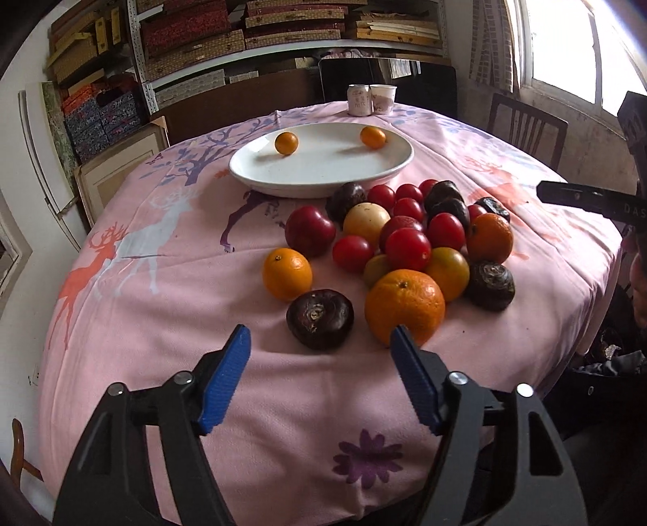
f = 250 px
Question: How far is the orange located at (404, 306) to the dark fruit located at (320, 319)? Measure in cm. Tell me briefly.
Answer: approx 5.0 cm

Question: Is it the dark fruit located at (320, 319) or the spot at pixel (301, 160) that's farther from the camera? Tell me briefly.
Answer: Farther: the spot at pixel (301, 160)

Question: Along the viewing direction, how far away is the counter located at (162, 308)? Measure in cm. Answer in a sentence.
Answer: It's 18.2 cm away.

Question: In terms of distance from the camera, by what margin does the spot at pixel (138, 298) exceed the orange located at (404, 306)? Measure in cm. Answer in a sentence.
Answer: That's about 6.7 cm.

